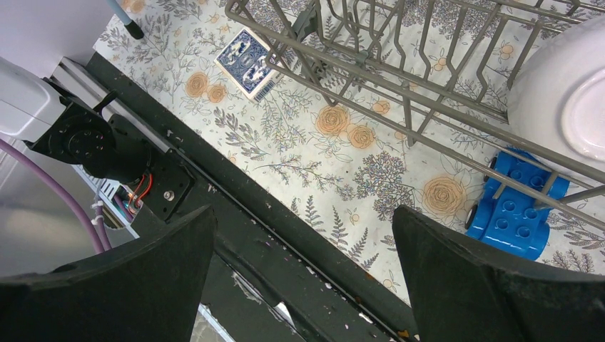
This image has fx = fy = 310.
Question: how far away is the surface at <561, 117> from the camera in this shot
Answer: The surface at <561, 117> sits about 7.4 in away.

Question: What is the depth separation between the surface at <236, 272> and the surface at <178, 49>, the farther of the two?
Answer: Around 4.1 in deeper.

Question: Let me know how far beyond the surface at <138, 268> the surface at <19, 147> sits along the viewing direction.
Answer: Roughly 18.9 in.

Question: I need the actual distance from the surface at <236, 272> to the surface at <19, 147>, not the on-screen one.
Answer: Best guess: 20.2 in.

